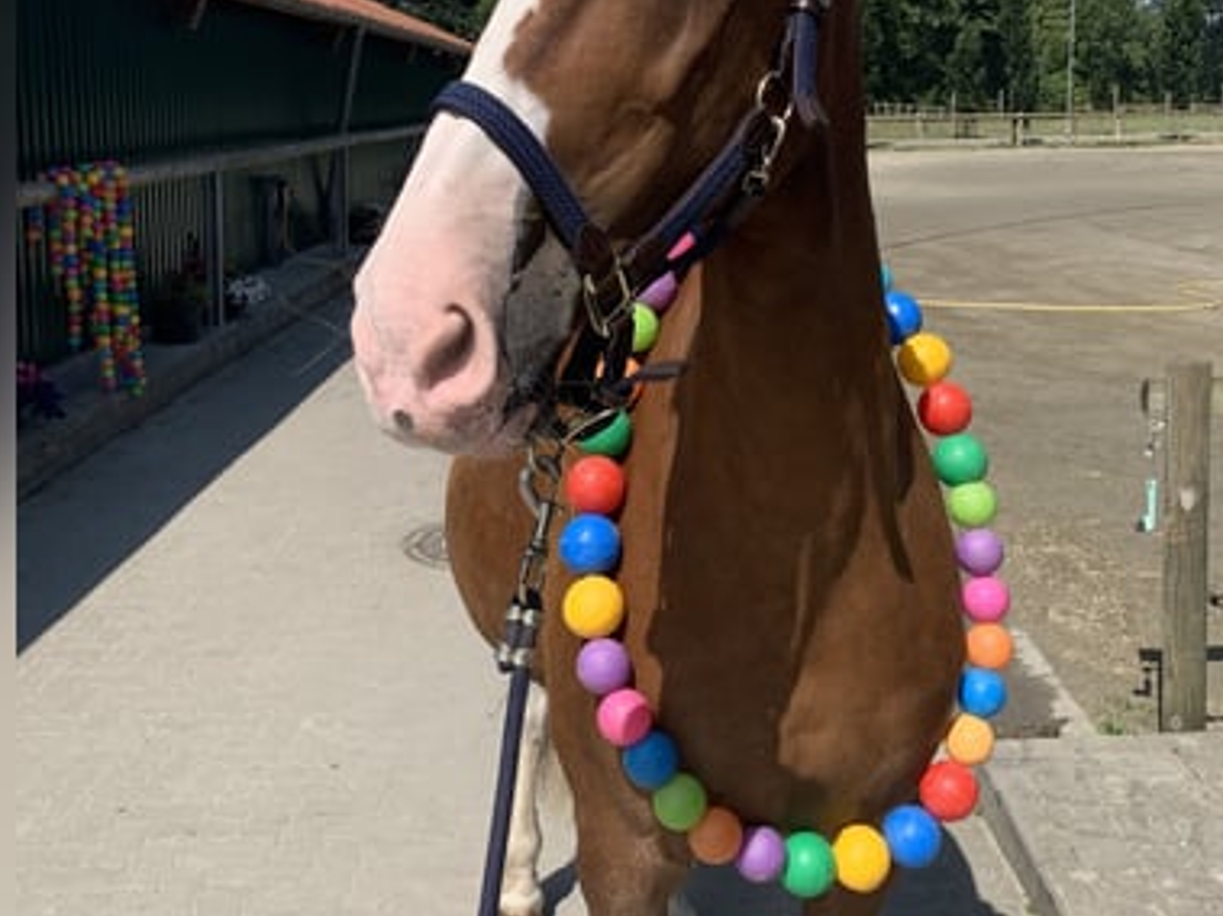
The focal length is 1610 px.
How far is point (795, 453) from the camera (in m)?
1.537
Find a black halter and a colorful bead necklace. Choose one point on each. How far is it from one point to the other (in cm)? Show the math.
Black halter: at (708, 185), depth ≈ 129.4 cm
Colorful bead necklace: at (653, 743), depth ≈ 167.2 cm
Offset across the image ≈ 55.8 cm
Depth offset = 167.2 - 129.4 = 37.8 cm
Distance = sqrt(offset across the image^2 + depth offset^2) = sqrt(55.8^2 + 37.8^2) = 67.4 cm
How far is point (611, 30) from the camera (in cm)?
122.7
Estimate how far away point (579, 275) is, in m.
1.218
